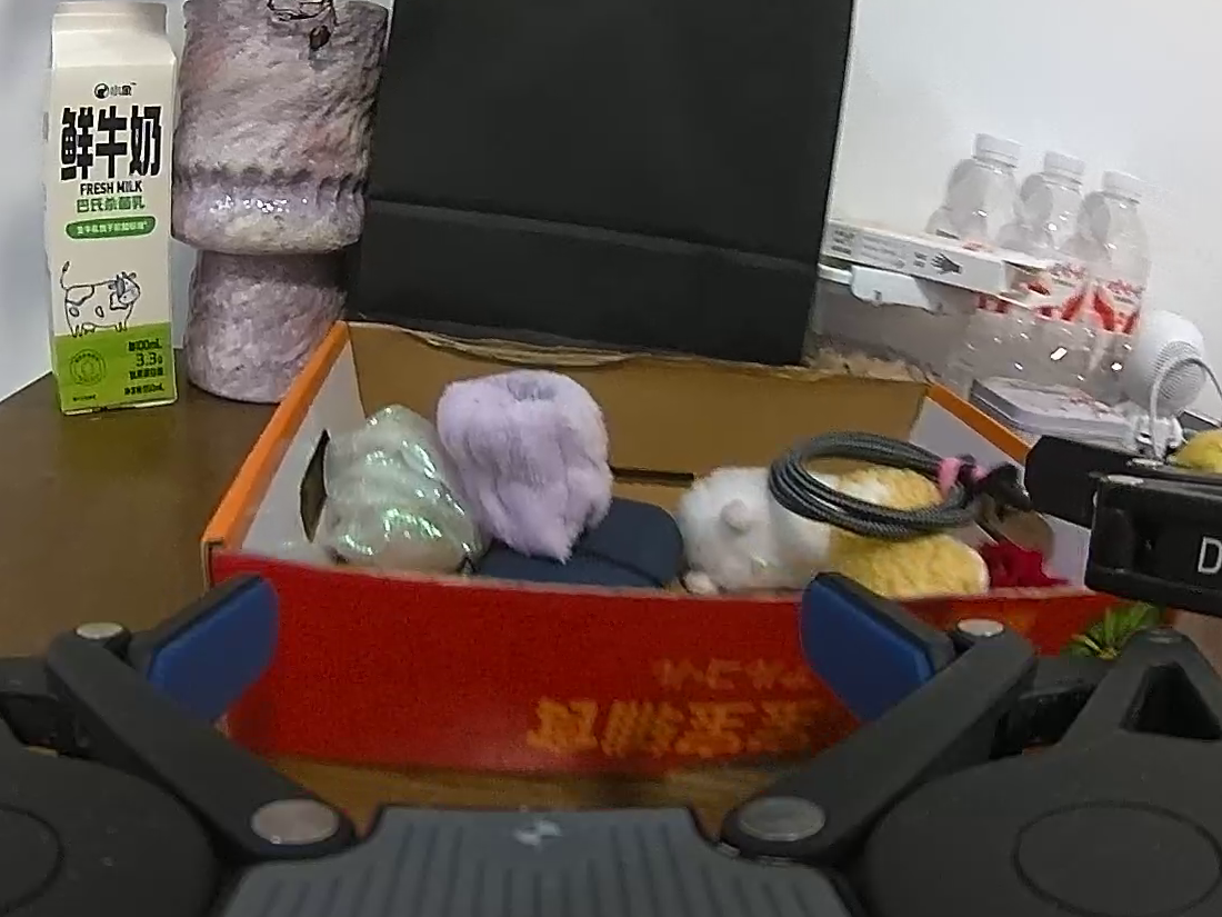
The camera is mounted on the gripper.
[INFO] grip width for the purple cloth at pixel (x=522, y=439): 5.3 cm.
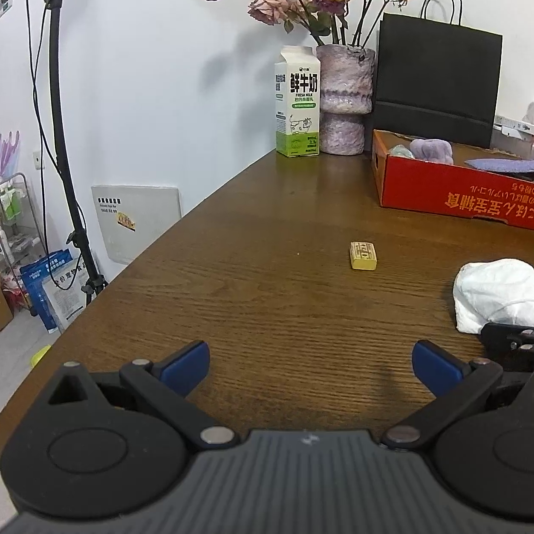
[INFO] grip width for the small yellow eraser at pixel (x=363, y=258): 2.4 cm.
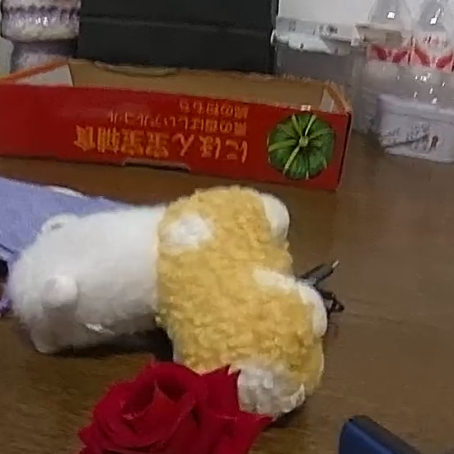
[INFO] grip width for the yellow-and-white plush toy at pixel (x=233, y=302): 5.3 cm.
